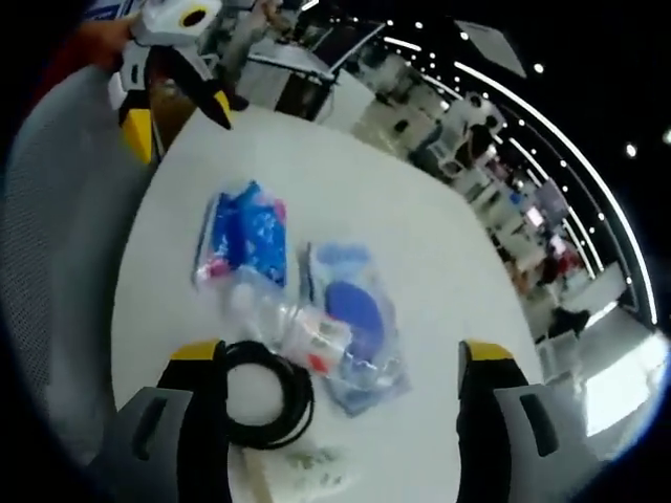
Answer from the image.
- Say the depth of pixel (266,332).
- 20.5 cm
- Judge whether pixel (425,65) lies more than 170 cm away from the camera. Return a boolean.
- true
- Depth estimate for pixel (370,133), please.
- 352.0 cm
- If I'm looking through this camera, how far away is pixel (245,281)?
- 19.5 cm
- Nearer to camera: pixel (372,348), or pixel (373,187)?
- pixel (372,348)
- What's the depth of pixel (500,206) in this frame?
- 333.2 cm
- Estimate the real-world distance between pixel (245,281) and pixel (425,65).
- 600.0 cm
